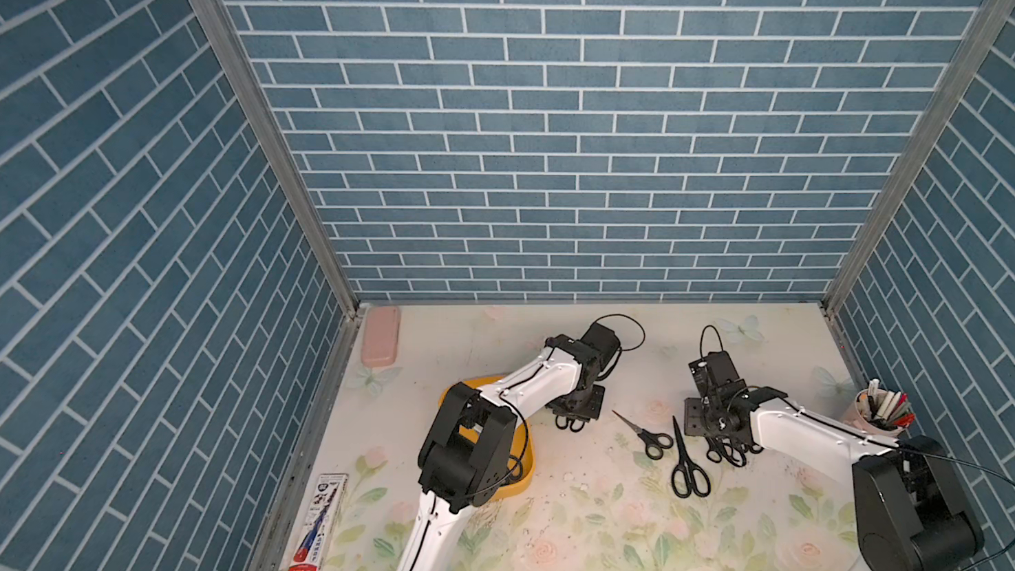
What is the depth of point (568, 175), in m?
1.01
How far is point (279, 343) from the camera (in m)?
0.98
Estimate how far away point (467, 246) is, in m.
1.15
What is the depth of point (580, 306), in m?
1.25
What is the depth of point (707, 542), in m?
0.88
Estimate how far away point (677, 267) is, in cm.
119.4
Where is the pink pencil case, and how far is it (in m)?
(380, 337), 1.136 m
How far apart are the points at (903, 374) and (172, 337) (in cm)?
126.8
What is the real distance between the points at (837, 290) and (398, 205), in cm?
103.4
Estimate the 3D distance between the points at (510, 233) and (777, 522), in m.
0.78
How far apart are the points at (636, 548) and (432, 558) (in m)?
0.38
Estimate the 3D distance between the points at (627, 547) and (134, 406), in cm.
74.1
